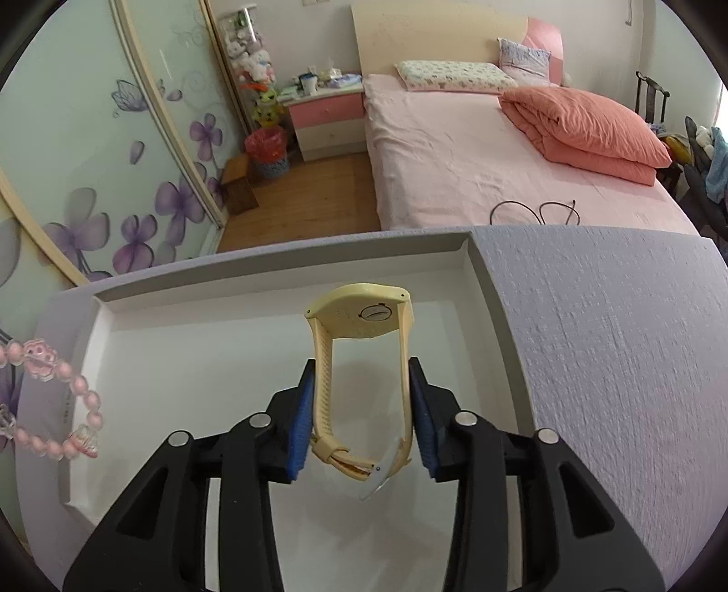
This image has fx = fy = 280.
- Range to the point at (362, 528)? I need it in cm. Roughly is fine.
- About 10 centimetres.
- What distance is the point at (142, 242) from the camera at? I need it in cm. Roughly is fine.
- 82 centimetres from the camera.
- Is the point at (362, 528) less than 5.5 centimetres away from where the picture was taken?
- No
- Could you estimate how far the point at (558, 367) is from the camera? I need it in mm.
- Around 134 millimetres.
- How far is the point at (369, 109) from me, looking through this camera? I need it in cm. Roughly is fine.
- It's about 115 centimetres away.
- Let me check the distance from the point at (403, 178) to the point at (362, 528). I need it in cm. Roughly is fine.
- Close to 79 centimetres.
